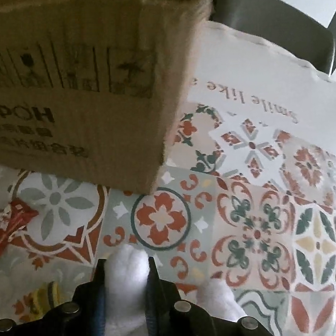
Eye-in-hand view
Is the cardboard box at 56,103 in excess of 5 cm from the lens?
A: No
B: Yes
B
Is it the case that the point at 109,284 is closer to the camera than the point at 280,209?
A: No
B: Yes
B
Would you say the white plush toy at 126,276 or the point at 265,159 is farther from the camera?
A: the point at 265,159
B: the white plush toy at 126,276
A
